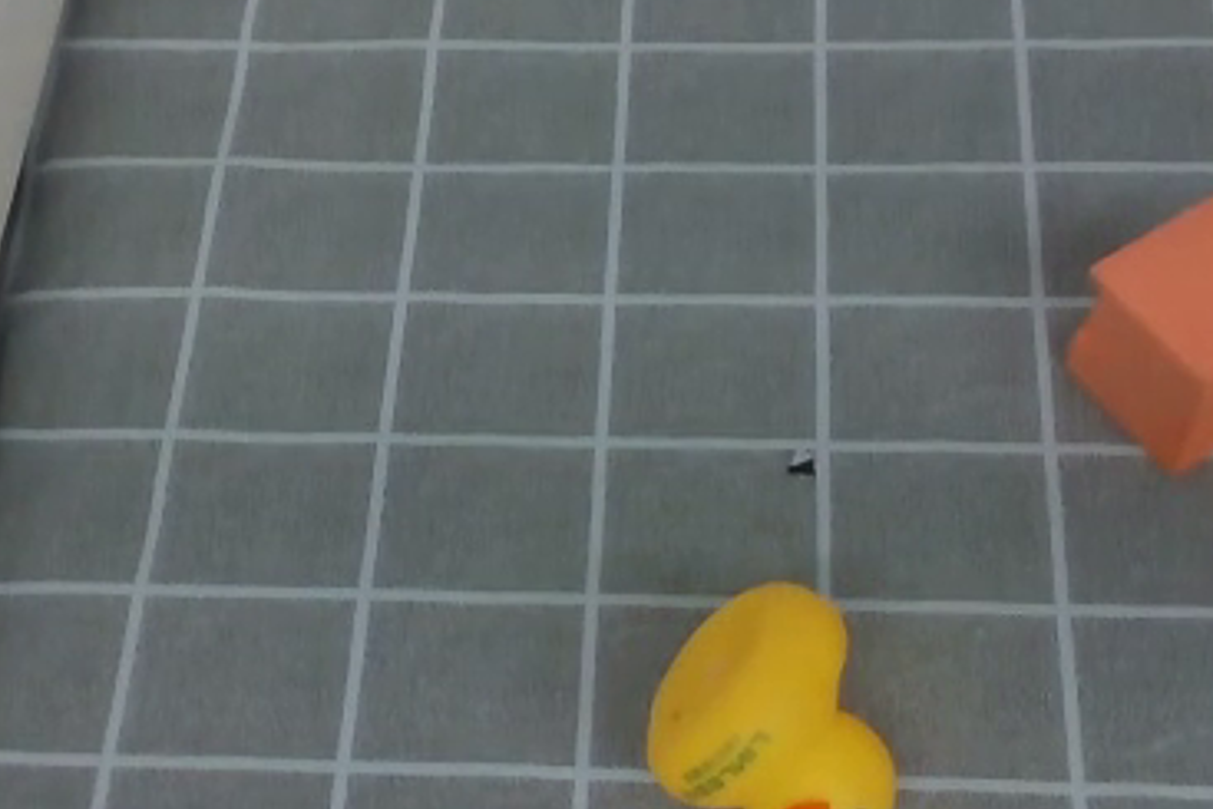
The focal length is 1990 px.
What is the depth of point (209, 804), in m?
0.41
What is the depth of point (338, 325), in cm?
47.6
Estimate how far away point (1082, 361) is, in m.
0.45
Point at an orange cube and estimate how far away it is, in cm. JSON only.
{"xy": [1208, 325], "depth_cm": 41.2}
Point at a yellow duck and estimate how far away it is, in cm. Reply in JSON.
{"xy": [775, 728], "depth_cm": 36.7}
